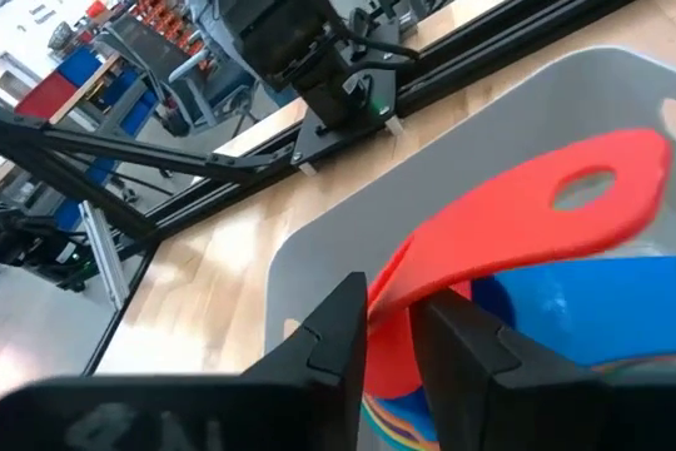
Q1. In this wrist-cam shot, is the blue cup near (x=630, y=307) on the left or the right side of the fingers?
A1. Right.

